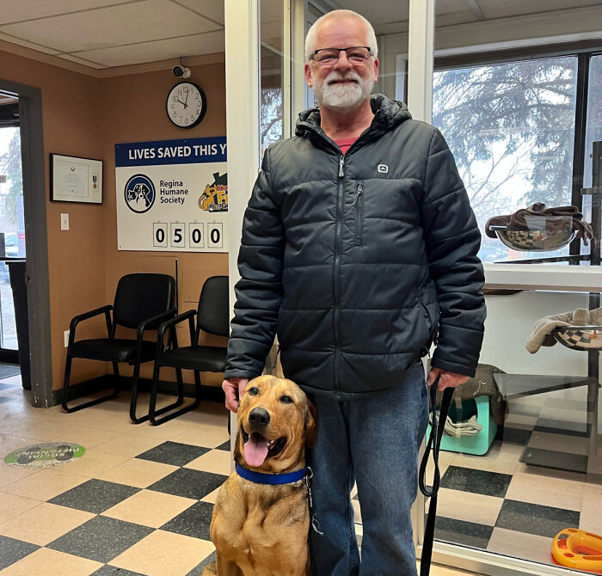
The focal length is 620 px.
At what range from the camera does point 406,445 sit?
5.11ft

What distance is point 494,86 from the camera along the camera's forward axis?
211cm

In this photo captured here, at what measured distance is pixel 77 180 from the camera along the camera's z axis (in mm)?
4410

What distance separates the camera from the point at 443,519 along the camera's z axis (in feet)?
7.70

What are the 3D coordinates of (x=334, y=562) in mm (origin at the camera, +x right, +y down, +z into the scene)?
(91, 753, 1701)

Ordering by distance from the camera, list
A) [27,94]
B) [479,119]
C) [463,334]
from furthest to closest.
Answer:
[27,94]
[479,119]
[463,334]

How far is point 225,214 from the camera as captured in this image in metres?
4.20

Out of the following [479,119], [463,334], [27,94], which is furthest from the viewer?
[27,94]

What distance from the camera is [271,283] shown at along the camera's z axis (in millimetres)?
1675

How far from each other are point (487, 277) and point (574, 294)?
0.94ft

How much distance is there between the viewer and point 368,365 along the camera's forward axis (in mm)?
1497

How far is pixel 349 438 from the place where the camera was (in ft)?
5.31

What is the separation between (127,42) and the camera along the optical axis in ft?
12.6

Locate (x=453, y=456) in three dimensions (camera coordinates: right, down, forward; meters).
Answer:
(0.58, 0.64, 2.37)

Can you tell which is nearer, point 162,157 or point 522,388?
point 522,388

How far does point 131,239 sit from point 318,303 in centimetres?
332

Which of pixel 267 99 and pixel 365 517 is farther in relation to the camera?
pixel 267 99

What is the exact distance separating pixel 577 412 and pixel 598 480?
0.25m

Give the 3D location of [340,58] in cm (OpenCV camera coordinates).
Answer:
(10, -58, 155)

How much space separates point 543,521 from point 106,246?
11.8 feet

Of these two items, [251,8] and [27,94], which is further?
[27,94]

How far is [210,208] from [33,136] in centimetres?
126

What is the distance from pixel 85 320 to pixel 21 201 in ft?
5.77
